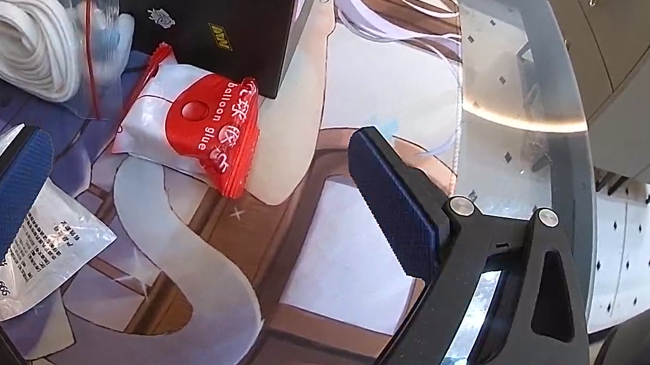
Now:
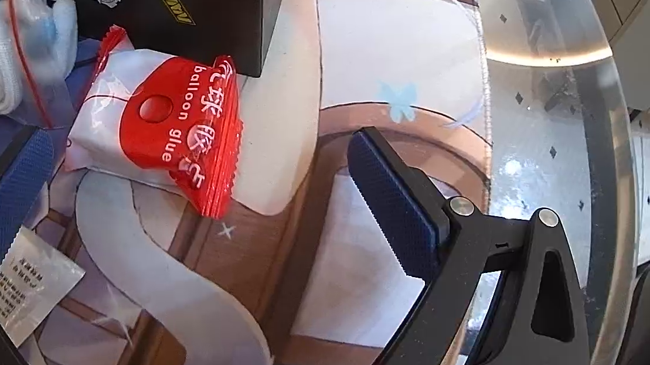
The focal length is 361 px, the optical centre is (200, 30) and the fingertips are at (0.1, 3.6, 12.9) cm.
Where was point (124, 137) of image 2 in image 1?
[168, 129]
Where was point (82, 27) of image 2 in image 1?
[134, 40]
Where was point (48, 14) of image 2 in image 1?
[114, 25]
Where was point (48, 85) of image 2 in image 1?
[103, 83]
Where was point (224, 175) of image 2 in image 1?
[242, 167]
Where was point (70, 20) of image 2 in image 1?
[129, 33]
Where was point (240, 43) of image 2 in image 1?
[265, 70]
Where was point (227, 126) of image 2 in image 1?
[248, 131]
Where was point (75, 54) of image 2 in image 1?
[127, 61]
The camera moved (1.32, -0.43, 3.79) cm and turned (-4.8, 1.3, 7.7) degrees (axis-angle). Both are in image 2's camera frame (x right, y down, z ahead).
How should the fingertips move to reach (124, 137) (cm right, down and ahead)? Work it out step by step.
Match in image 1: (168, 129)
Lens distortion: small
Without the rotation = (168, 129) rotated by (4.8, -1.3, -7.7) degrees = (172, 101)
Shift in x = 172 - 124 = 48 px
Pixels from centre = 172 - 200 = -28 px
Depth = (focal length * move right - pixels from centre * move ahead) / shift = (361 * 1.32 - (-28) * 3.79) / 48 = (476.52 - (-106.12)) / 48 = 582.64 / 48 = 12.1 cm
Right of the camera: about -2.7 cm
Down from the camera: about 3.8 cm
Offset = (right, down, depth) - fingertips = (-2.7, 3.8, 12.1) - (0.1, 3.6, 12.9) = (-2.8, 0.2, -0.8) cm
Between the fingers? maybe
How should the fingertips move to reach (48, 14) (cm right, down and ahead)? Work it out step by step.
Match in image 1: (114, 25)
Lens distortion: too large to triangulate
Depth: about 12.9 cm
Right of the camera: about -5.8 cm
Down from the camera: about -0.6 cm
Offset = (right, down, depth) - fingertips = (-5.8, -0.6, 12.9) - (0.1, 3.6, 12.9) = (-5.9, -4.2, 0.0) cm
Between the fingers? no
